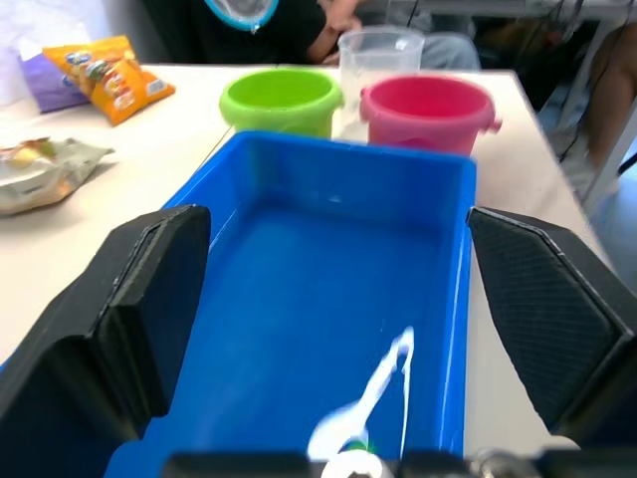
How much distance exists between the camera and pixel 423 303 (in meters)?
0.265

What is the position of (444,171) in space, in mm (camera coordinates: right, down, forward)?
(96, -48, 291)

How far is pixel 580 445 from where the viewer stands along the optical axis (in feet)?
0.209

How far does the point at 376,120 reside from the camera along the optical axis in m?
0.333

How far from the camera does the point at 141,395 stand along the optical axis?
0.065 meters

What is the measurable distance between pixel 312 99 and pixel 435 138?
0.159 m

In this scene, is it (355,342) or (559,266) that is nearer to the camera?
(559,266)

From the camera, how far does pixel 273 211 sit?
356 millimetres

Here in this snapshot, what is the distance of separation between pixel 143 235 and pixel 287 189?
282 mm

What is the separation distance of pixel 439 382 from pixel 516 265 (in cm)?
11.3

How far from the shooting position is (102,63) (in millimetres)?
551

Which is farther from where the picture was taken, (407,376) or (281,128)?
(281,128)

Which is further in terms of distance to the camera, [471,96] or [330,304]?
[471,96]

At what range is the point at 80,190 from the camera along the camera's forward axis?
0.424m

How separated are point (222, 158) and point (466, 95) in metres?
0.238

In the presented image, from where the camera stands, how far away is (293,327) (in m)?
0.260

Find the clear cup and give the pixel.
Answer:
[378,59]

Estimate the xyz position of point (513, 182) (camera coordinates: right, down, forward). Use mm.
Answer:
(201, -55, 397)
